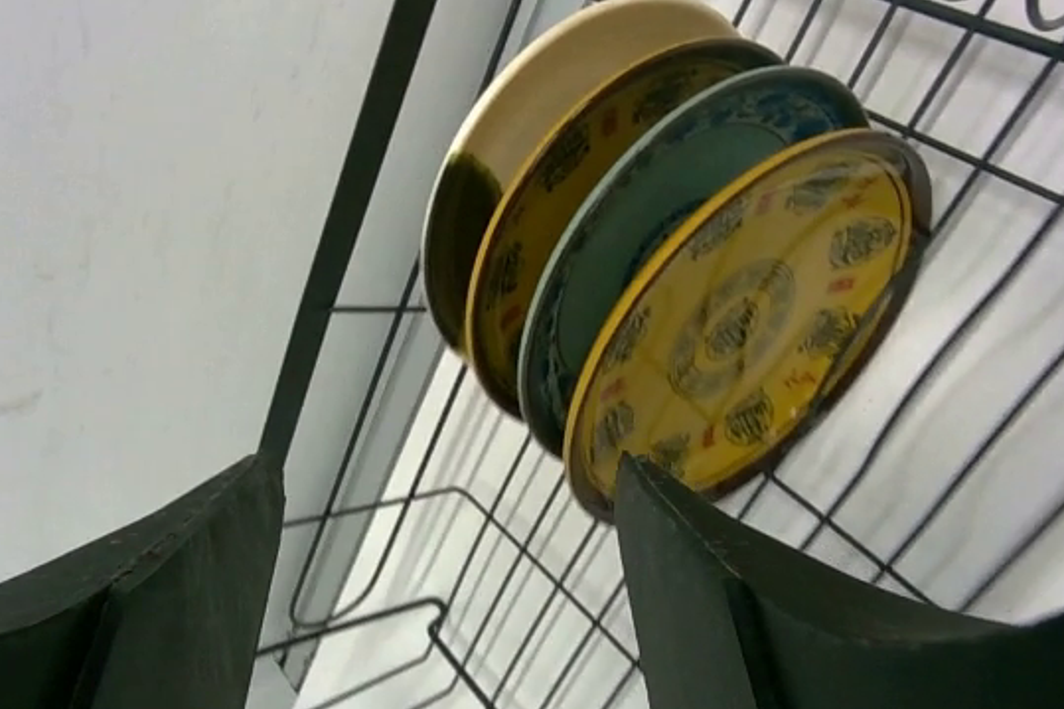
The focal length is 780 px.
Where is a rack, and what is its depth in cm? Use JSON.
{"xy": [362, 168], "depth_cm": 26.0}
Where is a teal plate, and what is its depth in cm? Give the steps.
Pixel: (632, 228)
Endpoints: (518, 383), (810, 69)
Span in pixels = √((810 - 518)² + (383 - 69)²) = 429 px
Physical span ≈ 12.4 cm
Depth = focal length × physical span / span in pixels = 780 × 12.4 / 429 = 22.5 cm
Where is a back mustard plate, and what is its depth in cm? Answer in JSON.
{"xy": [561, 166], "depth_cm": 22.3}
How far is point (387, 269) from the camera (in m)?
0.48
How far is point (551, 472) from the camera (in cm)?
41.0
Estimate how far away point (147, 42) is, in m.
0.33
